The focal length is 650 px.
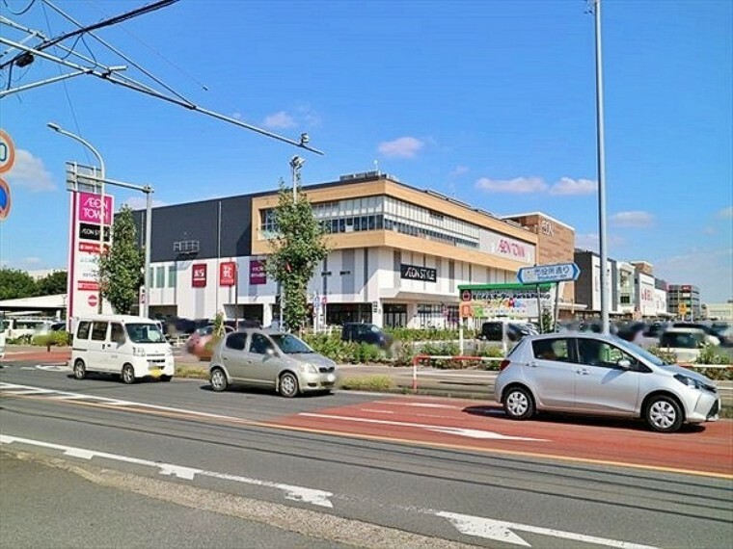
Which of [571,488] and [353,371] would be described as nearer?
[571,488]

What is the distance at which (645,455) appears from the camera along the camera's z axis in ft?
29.5

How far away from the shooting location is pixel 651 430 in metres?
11.2

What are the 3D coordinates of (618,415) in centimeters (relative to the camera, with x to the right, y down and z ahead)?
(445, 249, 1145)

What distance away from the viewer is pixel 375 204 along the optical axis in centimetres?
6028

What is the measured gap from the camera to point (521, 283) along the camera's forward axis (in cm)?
2486

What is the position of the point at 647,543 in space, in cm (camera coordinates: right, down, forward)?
(231, 221, 532)

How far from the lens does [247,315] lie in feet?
233

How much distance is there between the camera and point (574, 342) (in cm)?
1214

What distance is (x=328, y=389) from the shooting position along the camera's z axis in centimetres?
1709

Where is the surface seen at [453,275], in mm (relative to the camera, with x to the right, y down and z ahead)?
(9886, 164, 73438)

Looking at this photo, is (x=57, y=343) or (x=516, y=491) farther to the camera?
(x=57, y=343)

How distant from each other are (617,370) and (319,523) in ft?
24.7

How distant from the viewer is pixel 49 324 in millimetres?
49625

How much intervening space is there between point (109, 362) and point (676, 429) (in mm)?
16934

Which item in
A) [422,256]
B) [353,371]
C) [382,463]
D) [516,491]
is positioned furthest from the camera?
[422,256]

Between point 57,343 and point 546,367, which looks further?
point 57,343

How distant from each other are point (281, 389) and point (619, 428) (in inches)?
332

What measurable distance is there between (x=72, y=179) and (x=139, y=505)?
2343cm

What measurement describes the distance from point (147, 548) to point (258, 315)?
65684mm

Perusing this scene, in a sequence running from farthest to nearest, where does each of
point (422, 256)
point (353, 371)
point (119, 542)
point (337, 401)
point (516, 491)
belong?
point (422, 256) → point (353, 371) → point (337, 401) → point (516, 491) → point (119, 542)

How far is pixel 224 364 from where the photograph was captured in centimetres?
1789

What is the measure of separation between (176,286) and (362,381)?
6248 centimetres
